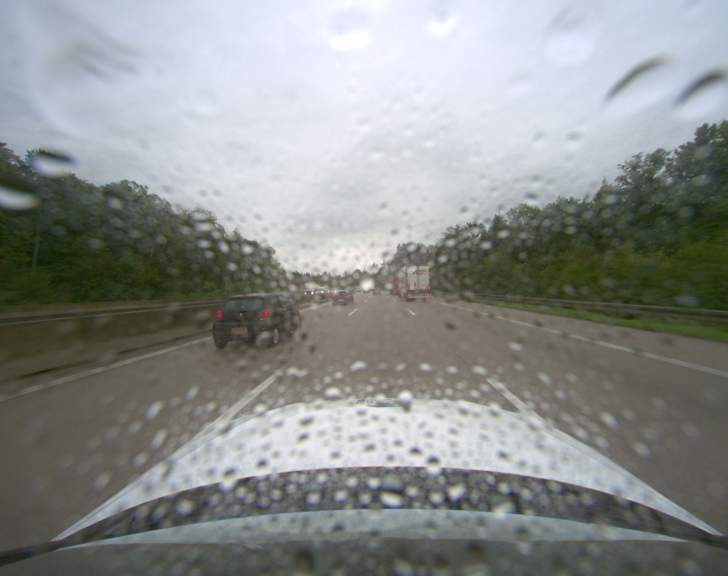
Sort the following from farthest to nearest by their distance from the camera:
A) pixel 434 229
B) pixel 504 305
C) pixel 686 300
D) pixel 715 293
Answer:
1. pixel 434 229
2. pixel 504 305
3. pixel 715 293
4. pixel 686 300

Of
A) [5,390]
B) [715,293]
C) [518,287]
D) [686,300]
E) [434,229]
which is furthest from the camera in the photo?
[434,229]

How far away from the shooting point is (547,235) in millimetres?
57905

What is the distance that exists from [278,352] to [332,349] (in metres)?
1.34

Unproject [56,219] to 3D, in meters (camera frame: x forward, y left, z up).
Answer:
(60.63, 59.77, 13.21)

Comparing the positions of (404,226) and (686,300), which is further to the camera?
(404,226)

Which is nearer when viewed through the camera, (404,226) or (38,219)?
(404,226)

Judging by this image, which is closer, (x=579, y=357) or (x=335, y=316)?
(x=579, y=357)

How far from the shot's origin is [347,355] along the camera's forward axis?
6883 millimetres

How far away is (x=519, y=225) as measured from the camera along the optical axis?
70.2 metres

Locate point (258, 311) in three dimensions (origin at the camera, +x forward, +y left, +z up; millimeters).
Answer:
(6641, 2293, -513)

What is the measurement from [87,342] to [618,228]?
75.3m

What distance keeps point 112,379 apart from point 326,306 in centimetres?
2080

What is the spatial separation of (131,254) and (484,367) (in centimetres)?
7018

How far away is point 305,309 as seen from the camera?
76.5 feet

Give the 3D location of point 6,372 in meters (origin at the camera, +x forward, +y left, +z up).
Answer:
(5.53, 6.27, -1.45)

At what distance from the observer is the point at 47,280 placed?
139 feet

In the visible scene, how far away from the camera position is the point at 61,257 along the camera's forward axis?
65.6 metres

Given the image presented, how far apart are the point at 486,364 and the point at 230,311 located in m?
5.25

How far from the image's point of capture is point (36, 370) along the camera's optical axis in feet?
19.4

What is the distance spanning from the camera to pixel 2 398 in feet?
15.3

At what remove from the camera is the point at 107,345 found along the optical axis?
7.51 meters

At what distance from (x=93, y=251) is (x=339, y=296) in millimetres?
50584
